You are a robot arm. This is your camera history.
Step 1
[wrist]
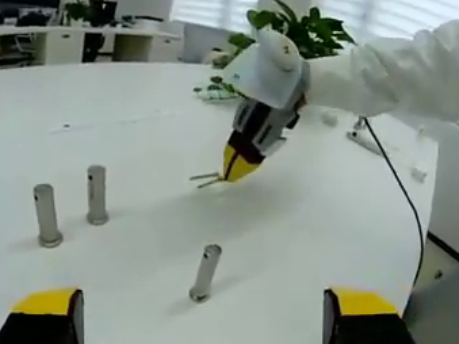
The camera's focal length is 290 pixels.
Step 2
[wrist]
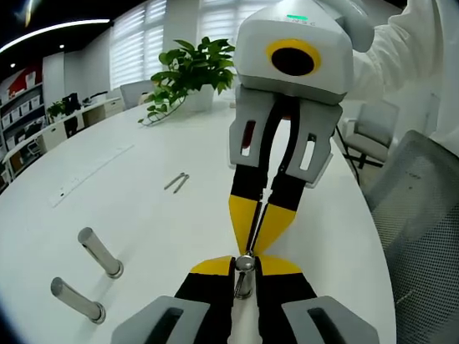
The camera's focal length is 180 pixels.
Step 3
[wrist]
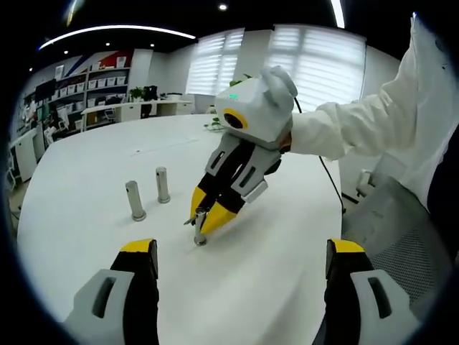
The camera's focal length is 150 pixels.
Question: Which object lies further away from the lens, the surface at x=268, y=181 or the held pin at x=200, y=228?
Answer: That's the surface at x=268, y=181.

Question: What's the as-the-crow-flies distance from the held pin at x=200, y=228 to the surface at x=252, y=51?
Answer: Approximately 126.8 inches.

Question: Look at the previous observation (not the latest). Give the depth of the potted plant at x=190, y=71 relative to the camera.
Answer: The camera is 24.8 inches from the potted plant at x=190, y=71.

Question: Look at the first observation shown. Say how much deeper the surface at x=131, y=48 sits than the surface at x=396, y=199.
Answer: Just about 105.8 inches.

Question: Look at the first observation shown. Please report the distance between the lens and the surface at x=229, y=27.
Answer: Looks like 124.8 inches.

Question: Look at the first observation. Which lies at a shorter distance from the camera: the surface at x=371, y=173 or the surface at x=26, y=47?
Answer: The surface at x=371, y=173 is closest.

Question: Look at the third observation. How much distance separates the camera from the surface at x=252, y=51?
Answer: Depth: 87.5 inches.

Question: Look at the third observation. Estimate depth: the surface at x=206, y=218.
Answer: 6.7 inches or so.

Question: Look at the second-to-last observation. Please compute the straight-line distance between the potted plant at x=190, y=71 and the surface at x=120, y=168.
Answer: Estimated: 19.6 inches.

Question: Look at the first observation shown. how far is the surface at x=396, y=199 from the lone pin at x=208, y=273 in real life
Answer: Close to 19.8 inches.

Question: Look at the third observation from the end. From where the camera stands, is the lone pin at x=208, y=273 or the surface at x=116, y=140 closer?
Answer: It's the lone pin at x=208, y=273.

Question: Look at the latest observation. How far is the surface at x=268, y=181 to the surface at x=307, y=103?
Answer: ~88.0 inches

